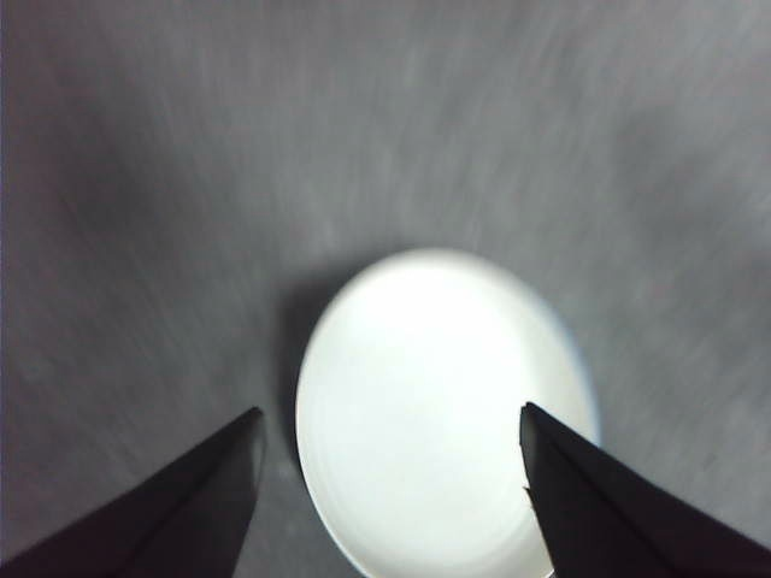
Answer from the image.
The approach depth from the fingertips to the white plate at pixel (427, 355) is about 22.1 centimeters.
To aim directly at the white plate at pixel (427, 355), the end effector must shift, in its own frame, down.
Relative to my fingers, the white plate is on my right.
